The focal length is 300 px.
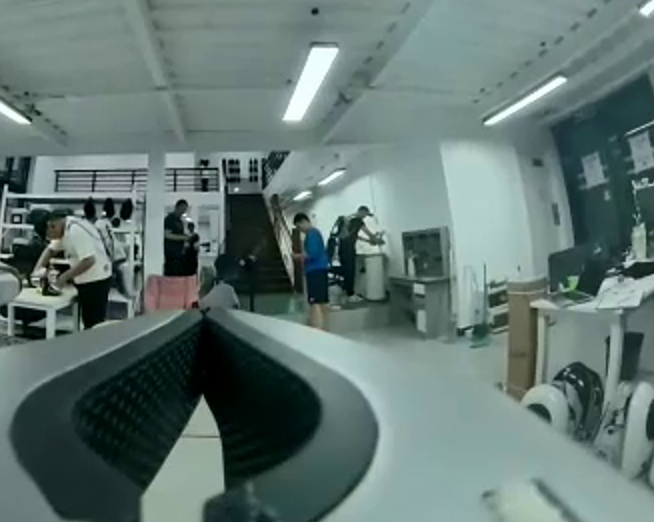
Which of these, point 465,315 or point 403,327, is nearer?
point 465,315

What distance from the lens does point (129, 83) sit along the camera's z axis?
84.06 inches

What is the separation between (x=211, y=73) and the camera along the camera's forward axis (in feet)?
7.506

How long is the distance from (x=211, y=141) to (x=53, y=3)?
9.364ft

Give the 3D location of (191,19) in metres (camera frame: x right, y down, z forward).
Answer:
(-0.843, -1.678, 1.506)

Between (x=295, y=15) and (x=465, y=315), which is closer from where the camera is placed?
(x=295, y=15)

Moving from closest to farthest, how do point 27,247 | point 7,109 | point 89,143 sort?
point 7,109, point 27,247, point 89,143

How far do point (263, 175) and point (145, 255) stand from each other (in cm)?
229.7

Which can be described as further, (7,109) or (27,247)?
(27,247)

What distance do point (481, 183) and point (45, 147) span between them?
6.251m

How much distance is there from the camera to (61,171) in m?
3.670

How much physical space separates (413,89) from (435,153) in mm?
971

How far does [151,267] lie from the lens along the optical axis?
3.635 metres

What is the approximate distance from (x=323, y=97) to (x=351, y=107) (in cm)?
38.1

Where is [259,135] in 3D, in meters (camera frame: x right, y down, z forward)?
(-0.879, -1.739, 3.933)

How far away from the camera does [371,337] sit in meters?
4.128

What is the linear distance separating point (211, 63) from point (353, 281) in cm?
407.5

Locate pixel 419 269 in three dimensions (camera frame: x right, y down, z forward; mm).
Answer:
(1230, 131, 4393)

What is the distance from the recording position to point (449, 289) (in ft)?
12.847

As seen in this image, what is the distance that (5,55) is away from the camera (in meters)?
1.114

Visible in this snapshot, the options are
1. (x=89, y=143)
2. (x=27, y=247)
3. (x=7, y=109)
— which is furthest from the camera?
(x=89, y=143)

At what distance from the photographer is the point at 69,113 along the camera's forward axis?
7.823 feet

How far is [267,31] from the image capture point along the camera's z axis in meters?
1.851
